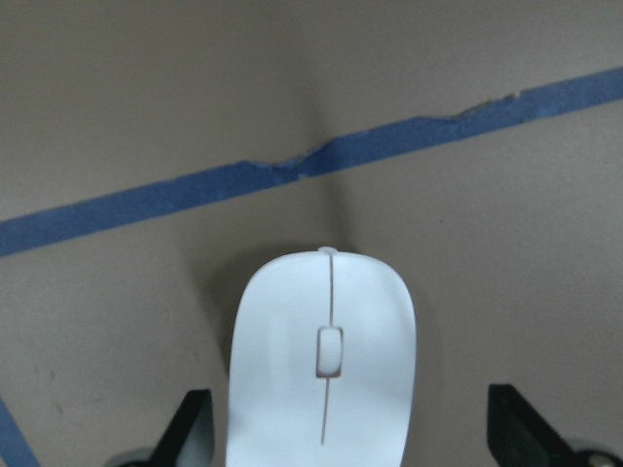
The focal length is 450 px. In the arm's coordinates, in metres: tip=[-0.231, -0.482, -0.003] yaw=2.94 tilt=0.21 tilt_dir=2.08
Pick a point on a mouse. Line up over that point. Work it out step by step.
Mouse: at (323, 360)
Going straight down, the gripper lands at: (346, 396)
Offset right in the picture ≈ -0.010 m
Offset up in the picture ≈ 0.023 m
Picture right, in the arm's axes = (cos(yaw), sin(yaw)) = (cos(2.94), sin(2.94)) = (-0.980, 0.200)
Picture up, in the arm's axes = (-sin(yaw), cos(yaw)) = (-0.200, -0.980)
Move = offset right × picture right + offset up × picture up = -0.010 × (-0.980, 0.200) + 0.023 × (-0.200, -0.980) = (0.005, -0.025) m
Goal = tip + move = (-0.231, -0.482) + (0.005, -0.025) = (-0.226, -0.507) m
Length of the move = √(0.005² + (-0.025)²) = 0.025 m
Lined up already (within 0.02 m)? 0.025 ≥ 0.02, so no
